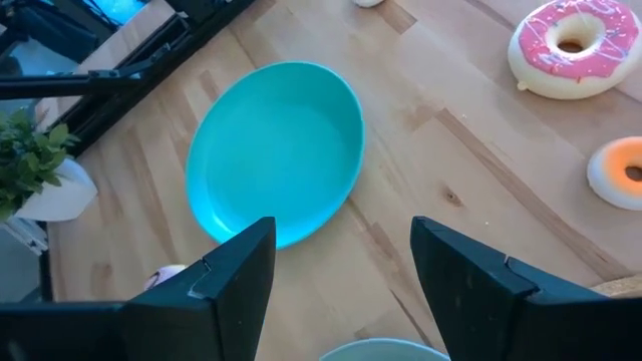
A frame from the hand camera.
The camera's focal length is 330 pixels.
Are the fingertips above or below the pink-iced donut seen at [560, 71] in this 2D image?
below
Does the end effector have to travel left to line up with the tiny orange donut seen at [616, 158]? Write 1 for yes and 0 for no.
0
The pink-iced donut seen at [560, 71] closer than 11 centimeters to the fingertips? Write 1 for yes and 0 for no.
0
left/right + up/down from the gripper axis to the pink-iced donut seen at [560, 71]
16.4 centimeters to the right, 4.6 centimeters up
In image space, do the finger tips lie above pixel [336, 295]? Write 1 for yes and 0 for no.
1
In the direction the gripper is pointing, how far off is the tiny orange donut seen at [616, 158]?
roughly 10.9 centimeters
